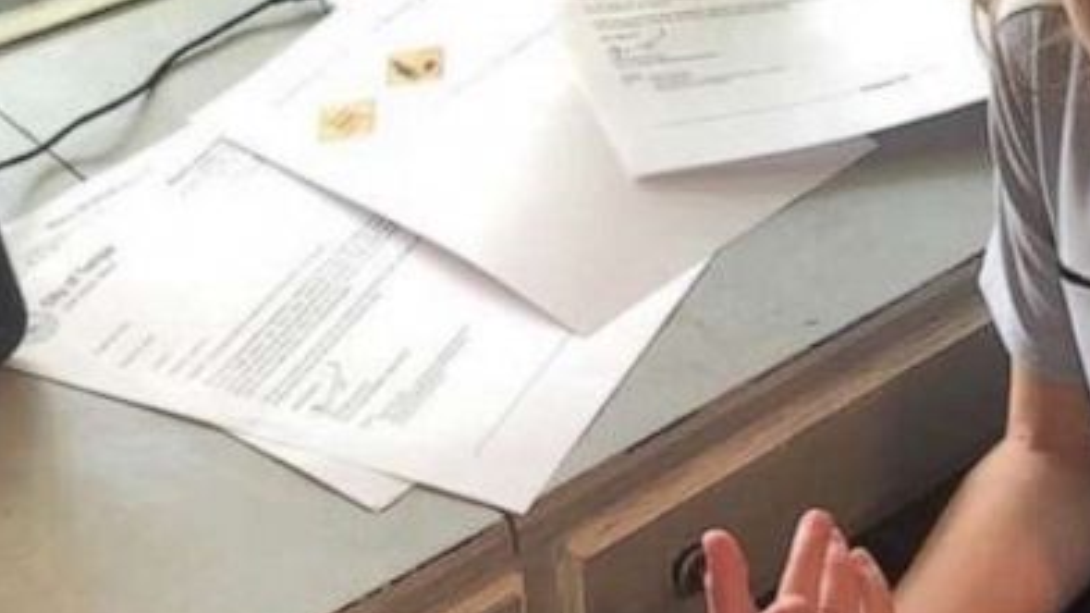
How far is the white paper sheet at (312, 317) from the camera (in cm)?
99.4
